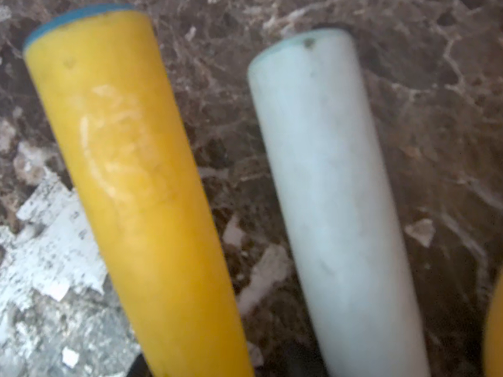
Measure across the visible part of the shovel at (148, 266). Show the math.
Real size ~ 2.1 cm
Opposite edges: (110, 280), (220, 243)
Size in pixels = sqrt((220 - 110)**2 + (280 - 243)**2) = 116 px
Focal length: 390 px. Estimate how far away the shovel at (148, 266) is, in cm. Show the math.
Distance from the camera = focal length * real size / size in pixels = 390 * 2.1 / 116 = 7.1 cm
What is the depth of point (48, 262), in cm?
11.5
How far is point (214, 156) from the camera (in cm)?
10.9
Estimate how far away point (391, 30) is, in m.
0.105
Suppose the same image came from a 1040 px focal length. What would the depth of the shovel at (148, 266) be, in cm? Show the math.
Distance from the camera = focal length * real size / size in pixels = 1040 * 2.1 / 116 = 18.8 cm
